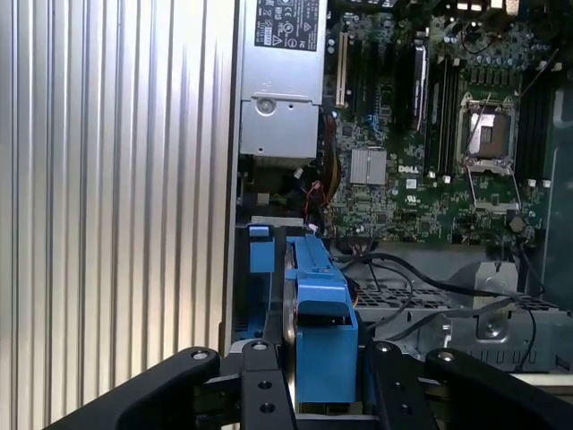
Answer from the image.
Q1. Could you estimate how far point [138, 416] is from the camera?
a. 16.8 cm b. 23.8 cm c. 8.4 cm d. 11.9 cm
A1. c.

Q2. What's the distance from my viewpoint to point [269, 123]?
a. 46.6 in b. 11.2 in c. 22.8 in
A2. b.

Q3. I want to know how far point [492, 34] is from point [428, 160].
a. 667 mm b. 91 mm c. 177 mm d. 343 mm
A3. c.

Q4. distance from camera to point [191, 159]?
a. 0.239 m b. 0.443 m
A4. b.

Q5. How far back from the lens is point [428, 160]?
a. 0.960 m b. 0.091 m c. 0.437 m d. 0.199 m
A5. c.

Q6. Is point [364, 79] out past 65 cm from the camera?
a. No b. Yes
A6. a.

